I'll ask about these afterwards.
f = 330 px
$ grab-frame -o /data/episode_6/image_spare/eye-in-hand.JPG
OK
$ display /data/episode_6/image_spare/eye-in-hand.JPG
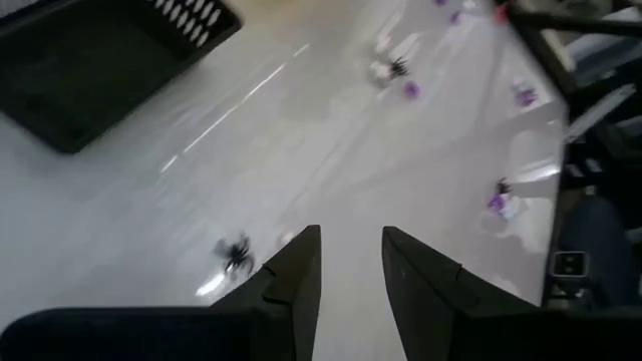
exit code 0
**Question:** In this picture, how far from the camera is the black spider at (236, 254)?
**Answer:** It's 24.8 cm away.

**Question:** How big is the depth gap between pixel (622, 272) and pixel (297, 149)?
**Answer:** 90.8 cm farther.

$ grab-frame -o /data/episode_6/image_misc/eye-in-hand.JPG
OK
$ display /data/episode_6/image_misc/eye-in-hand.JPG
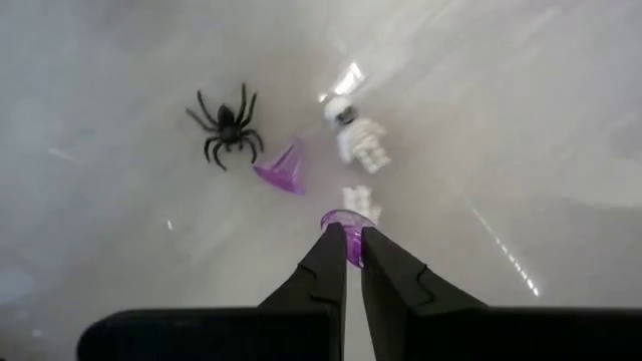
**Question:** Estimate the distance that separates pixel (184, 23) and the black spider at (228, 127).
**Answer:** I get 4.0 cm.

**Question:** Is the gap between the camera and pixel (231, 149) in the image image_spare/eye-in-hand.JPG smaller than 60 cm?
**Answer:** Yes.

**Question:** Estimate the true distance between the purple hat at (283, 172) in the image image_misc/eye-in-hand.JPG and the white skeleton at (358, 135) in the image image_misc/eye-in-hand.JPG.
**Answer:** Around 3.5 cm, point to point.

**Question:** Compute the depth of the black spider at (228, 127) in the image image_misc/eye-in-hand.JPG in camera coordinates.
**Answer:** 12.9 cm.

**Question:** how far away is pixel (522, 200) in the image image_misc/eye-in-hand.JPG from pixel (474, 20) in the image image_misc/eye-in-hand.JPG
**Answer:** Best guess: 9.6 cm.

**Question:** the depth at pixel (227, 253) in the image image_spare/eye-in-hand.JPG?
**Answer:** The depth is 24.4 cm.

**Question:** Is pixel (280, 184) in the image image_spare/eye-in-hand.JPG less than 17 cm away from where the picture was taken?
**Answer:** No.

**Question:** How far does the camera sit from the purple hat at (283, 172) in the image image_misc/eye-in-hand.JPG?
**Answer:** The depth is 13.9 cm.

